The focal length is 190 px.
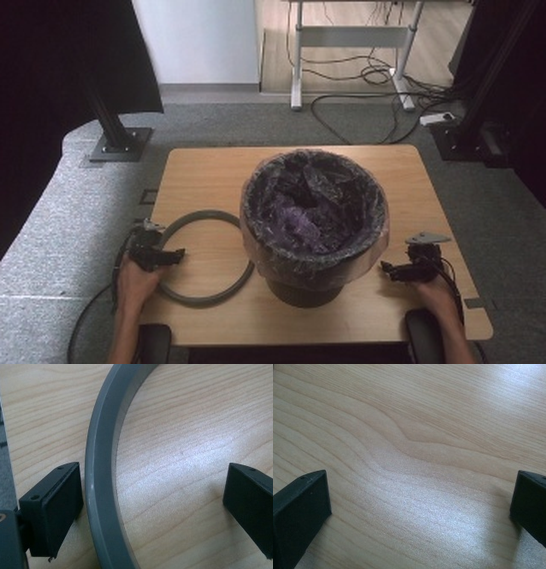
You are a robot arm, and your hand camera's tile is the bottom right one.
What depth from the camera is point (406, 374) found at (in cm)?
14.4

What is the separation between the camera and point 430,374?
0.144 metres

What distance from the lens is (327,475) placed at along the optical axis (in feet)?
0.355

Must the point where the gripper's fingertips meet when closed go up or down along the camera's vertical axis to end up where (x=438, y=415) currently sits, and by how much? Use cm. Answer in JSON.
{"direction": "up", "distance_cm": 4.1}

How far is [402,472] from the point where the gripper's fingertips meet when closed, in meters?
0.010

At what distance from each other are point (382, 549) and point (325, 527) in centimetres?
3.3

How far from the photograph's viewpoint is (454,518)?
0.101m

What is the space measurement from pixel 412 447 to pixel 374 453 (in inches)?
0.96

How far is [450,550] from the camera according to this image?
9.5cm

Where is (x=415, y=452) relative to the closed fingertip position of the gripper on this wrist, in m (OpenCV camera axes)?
(-0.002, -0.015, 0.003)

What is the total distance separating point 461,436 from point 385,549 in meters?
0.082

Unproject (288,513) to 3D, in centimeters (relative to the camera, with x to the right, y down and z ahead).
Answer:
(-3.9, 1.5, 5.8)

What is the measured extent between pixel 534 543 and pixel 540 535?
0.102 ft

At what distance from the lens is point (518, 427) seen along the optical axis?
12.5 centimetres

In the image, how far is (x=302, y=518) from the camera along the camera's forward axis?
6.6 centimetres

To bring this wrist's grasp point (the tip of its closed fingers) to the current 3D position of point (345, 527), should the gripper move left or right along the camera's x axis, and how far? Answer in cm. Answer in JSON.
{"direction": "left", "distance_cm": 3.9}

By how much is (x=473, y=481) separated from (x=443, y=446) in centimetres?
2.8

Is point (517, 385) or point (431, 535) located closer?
point (431, 535)

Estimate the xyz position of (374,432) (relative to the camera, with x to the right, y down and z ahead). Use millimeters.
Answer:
(-23, -22, 121)

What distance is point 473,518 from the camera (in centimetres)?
10.1

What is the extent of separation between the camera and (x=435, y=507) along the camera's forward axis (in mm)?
103

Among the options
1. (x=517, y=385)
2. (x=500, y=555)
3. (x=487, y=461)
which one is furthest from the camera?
(x=517, y=385)

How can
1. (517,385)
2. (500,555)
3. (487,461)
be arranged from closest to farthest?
1. (500,555)
2. (487,461)
3. (517,385)

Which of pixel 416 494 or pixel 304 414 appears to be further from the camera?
pixel 304 414

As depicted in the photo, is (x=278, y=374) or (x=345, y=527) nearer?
(x=345, y=527)

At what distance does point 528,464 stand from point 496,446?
21 mm

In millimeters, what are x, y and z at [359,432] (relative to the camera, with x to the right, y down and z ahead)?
(-33, -22, 121)
